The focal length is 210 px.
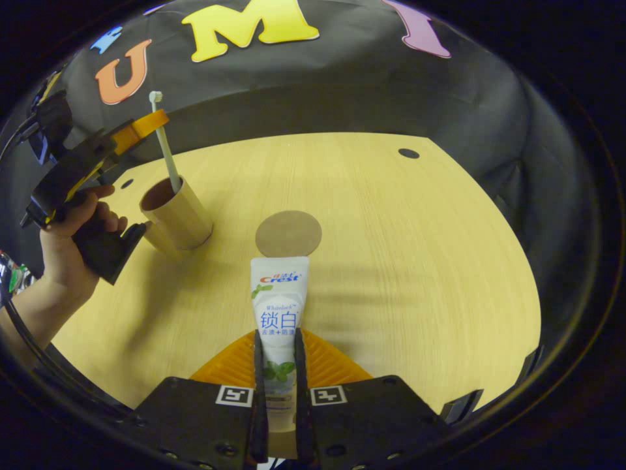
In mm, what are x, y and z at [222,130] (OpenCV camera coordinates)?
(-250, -351, 504)

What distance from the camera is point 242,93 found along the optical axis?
0.417m

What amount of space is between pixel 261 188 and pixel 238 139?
299mm

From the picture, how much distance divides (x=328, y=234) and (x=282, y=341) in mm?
201

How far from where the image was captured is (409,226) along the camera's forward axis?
30.3cm

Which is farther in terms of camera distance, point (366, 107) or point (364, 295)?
point (366, 107)

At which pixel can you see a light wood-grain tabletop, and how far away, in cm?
[386,261], 26.6 cm

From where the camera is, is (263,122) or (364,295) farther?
(263,122)

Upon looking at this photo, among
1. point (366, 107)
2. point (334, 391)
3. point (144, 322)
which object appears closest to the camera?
point (334, 391)

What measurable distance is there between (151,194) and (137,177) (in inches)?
16.45

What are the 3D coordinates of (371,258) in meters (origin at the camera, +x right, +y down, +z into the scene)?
(0.078, 0.034, 0.271)

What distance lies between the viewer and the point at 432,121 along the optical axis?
0.464 meters

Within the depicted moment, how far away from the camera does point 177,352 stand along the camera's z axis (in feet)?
0.601

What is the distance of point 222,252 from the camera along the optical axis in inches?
11.22

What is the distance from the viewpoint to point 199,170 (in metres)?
0.451

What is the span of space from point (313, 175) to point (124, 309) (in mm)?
441

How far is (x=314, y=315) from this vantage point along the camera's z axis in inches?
8.79

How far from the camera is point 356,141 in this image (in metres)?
0.495
